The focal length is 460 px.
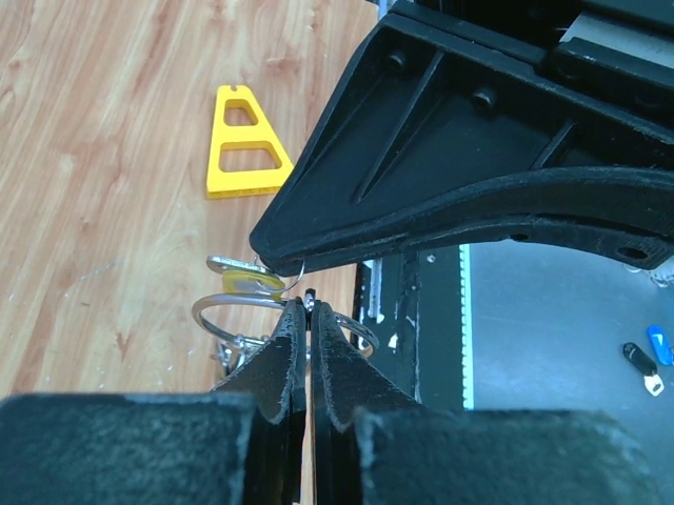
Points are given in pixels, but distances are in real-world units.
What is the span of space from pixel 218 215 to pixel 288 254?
1.056 feet

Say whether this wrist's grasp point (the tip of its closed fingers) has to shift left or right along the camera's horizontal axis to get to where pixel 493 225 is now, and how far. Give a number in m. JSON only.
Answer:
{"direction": "right", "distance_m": 0.054}

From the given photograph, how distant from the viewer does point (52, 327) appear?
0.36 m

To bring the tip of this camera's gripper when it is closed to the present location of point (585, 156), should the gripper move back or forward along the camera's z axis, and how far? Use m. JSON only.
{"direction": "back", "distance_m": 0.031}

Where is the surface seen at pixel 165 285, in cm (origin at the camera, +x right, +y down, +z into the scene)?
(-15.4, 3.0, 40.2)

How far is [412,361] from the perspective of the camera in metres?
0.46

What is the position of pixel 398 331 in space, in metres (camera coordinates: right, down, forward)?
(0.062, 0.081, 0.468)

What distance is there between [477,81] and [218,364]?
339 millimetres

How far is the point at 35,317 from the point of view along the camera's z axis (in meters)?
0.36

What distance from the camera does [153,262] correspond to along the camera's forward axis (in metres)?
0.41

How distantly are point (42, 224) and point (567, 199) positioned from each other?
0.41 metres

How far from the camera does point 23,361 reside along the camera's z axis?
343 millimetres

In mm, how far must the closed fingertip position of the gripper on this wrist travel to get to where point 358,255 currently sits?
25

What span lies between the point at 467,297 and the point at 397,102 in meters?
0.40

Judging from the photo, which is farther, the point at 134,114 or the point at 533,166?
the point at 134,114

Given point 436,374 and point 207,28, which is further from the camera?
point 207,28

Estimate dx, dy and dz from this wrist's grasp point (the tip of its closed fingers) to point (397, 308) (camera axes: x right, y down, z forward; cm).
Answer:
(7.1, 4.0, 32.8)

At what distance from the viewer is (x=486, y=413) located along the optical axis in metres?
0.03

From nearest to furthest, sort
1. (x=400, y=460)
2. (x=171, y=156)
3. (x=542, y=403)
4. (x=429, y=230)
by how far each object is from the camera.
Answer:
(x=400, y=460)
(x=429, y=230)
(x=171, y=156)
(x=542, y=403)

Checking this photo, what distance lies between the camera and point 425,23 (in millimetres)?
128

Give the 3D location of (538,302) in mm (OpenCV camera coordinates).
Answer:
(236, 59, 544)

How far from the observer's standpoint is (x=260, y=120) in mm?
483

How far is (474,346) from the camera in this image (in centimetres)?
49.2

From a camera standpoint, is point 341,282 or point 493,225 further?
point 341,282

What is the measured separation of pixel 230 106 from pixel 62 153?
0.17 m

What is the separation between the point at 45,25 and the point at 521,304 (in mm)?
594

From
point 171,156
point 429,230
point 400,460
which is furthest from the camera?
point 171,156
